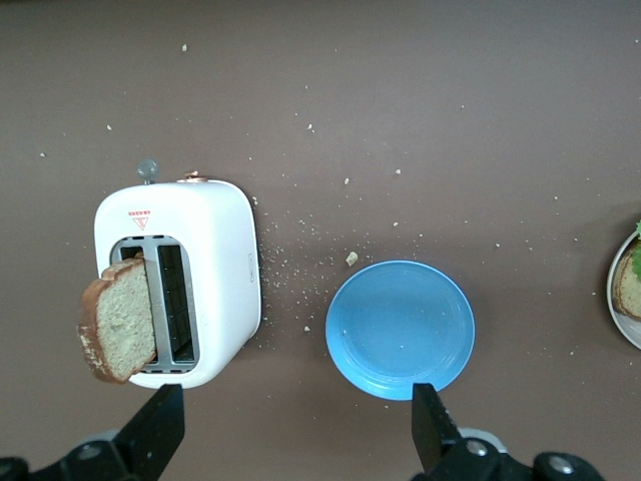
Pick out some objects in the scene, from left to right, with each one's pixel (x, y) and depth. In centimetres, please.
- bread slice: [115, 331]; 35.4 cm
- white toaster: [195, 236]; 38.7 cm
- blue plate: [394, 326]; 53.8 cm

